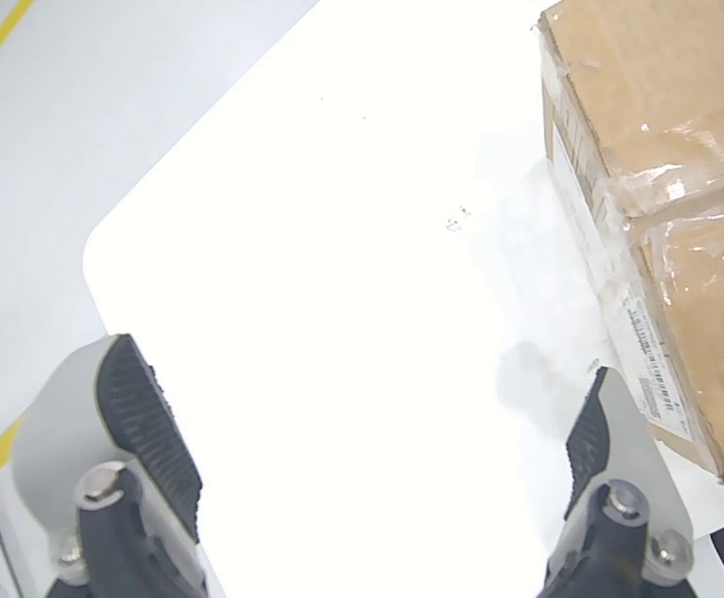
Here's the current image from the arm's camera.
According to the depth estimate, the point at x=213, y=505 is 0.461 meters from the camera.
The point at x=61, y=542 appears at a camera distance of 0.081 meters.
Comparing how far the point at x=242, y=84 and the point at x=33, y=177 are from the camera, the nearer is the point at x=242, y=84.
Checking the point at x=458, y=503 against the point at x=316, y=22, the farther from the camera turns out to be the point at x=316, y=22.
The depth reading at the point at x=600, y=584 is 0.065 meters.
